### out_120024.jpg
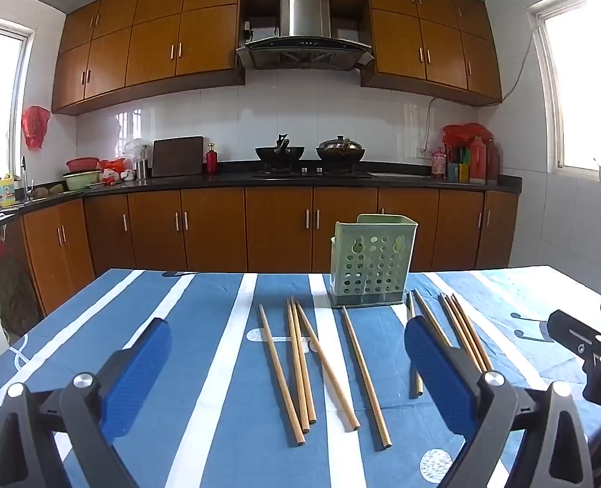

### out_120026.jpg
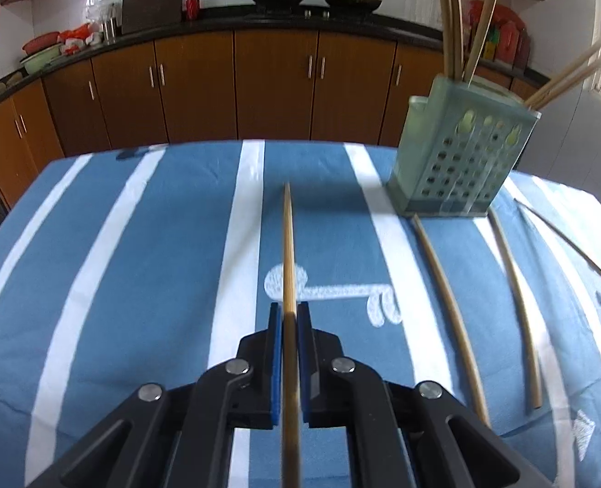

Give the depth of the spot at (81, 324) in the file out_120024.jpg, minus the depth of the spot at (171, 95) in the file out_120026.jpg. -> -0.79 metres
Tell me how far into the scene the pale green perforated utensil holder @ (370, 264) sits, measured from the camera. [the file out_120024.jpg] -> 0.43 metres
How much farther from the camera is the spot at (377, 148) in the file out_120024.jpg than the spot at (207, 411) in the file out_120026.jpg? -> 1.95 metres
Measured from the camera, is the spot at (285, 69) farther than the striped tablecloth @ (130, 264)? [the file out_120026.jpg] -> yes
